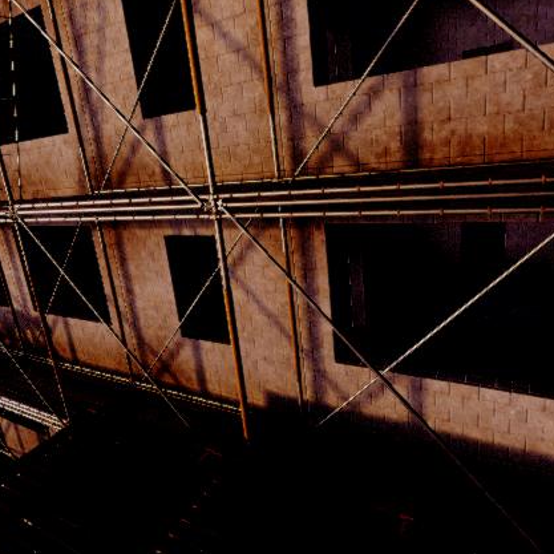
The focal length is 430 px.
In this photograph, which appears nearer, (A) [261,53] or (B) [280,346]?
(A) [261,53]

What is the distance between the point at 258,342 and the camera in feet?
23.9

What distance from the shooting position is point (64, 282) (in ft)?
52.3

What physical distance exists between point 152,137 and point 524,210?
18.9 ft

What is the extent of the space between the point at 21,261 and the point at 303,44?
8531mm

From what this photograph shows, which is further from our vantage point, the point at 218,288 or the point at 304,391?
the point at 218,288

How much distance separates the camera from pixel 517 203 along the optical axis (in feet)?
15.8

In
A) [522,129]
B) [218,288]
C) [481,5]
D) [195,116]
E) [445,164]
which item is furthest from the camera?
[218,288]

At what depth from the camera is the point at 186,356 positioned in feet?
27.2

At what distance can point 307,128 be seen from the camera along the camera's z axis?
5.69 meters

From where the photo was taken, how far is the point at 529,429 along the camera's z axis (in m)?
5.58

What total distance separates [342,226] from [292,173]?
6.72 feet

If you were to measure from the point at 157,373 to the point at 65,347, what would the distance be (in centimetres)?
304

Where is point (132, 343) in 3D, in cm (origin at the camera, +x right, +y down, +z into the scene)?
(-309, 140, 899)

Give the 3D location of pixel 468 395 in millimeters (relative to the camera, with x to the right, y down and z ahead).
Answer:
(2541, 1568, 5816)

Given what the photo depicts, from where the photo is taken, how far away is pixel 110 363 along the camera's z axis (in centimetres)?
959

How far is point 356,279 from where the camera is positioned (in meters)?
9.05

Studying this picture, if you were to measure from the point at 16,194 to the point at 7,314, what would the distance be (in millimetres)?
3671

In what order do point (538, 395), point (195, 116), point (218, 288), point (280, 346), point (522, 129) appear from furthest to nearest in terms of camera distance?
point (218, 288) > point (280, 346) > point (195, 116) > point (538, 395) > point (522, 129)

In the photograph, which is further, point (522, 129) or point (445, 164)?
point (445, 164)

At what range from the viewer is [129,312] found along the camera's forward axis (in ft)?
28.6

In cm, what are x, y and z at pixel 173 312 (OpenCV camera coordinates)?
(-199, 67, 809)

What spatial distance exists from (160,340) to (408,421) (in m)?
4.86
